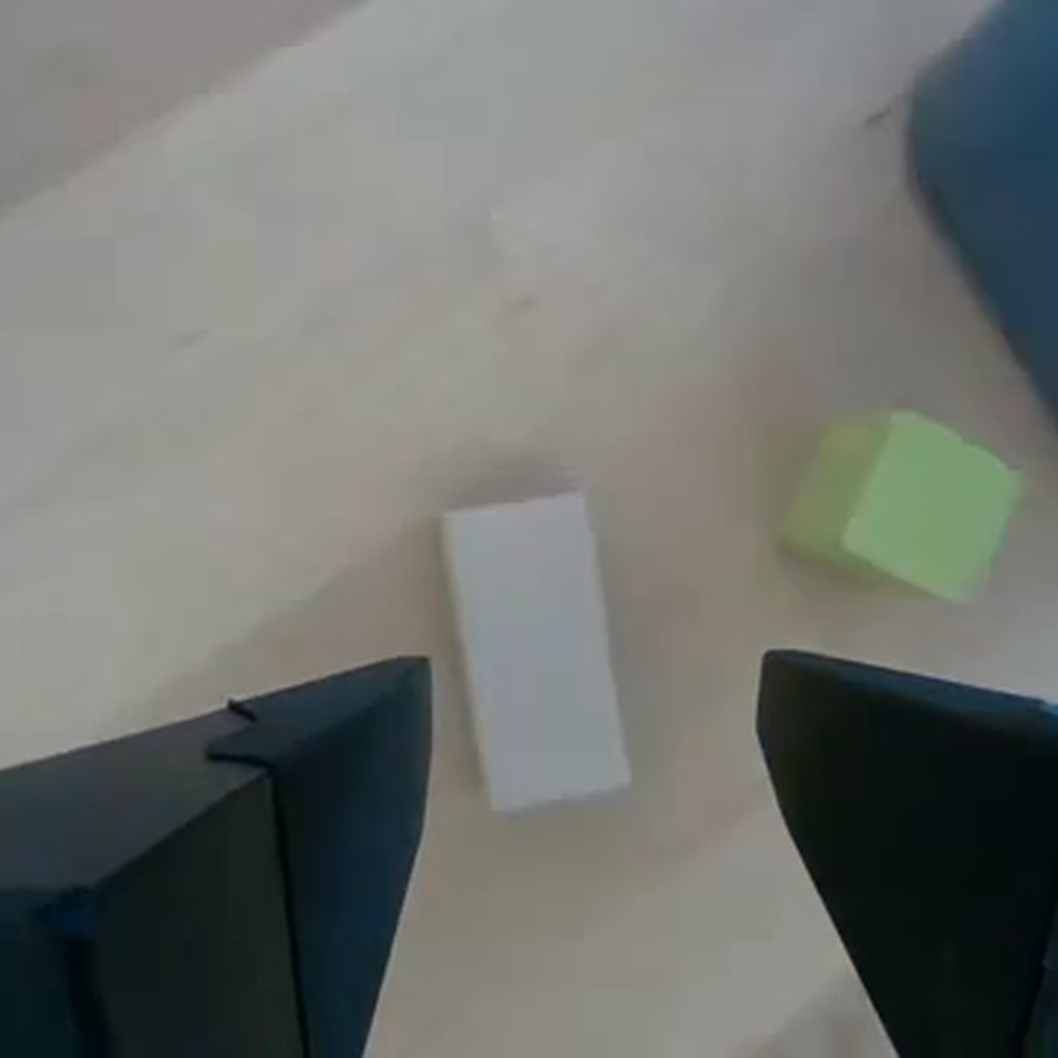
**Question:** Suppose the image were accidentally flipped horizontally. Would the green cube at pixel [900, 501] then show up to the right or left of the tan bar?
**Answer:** left

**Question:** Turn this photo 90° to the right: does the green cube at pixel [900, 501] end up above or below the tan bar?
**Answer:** below

